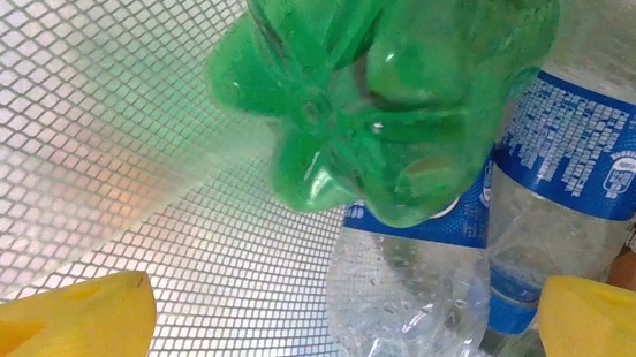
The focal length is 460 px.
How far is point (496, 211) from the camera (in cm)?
17.4
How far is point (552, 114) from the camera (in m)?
0.16
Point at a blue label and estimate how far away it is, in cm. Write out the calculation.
Location: (589, 150)
Edges: (567, 206), (604, 95)
Size in pixels = √((604 - 567)² + (206 - 95)²) = 117 px
Actual size ≈ 4.1 cm
Distance from the camera = focal length · actual size / size in pixels = 460 · 4.1 / 117 = 16.1 cm
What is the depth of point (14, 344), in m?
0.06
